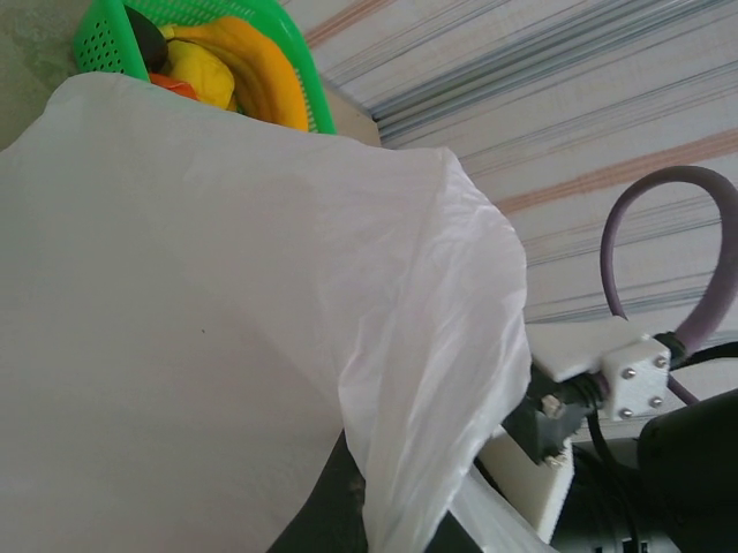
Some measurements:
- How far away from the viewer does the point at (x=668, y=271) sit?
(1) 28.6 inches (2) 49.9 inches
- 1
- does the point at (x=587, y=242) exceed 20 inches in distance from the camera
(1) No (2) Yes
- 2
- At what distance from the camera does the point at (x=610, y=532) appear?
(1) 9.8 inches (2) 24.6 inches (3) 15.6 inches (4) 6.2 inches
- 4
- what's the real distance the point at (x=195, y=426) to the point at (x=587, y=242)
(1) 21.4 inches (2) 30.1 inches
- 2
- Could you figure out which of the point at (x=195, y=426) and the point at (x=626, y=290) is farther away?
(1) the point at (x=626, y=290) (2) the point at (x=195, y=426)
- 1
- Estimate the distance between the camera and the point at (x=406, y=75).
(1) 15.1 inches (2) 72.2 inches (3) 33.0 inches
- 3
